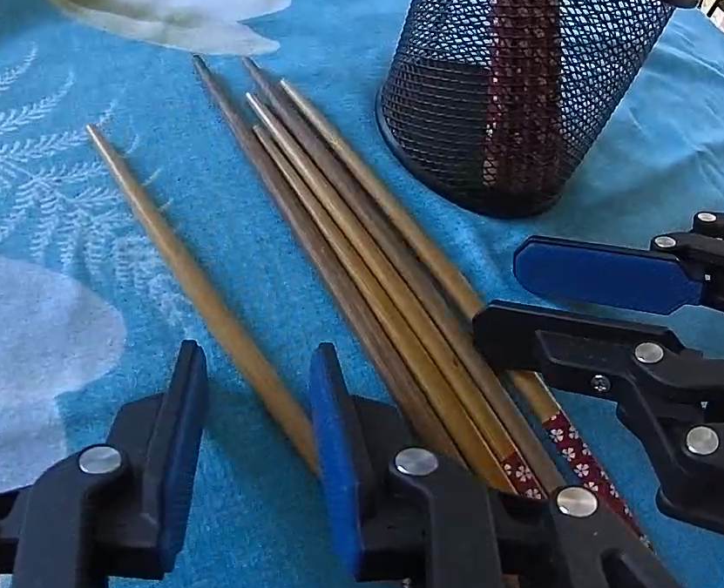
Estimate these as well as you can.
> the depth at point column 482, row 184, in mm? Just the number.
171
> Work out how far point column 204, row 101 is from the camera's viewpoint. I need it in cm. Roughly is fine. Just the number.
17
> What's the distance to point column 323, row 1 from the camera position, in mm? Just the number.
223
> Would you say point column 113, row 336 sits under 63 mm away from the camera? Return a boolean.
False
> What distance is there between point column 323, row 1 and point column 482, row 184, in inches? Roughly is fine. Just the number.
5
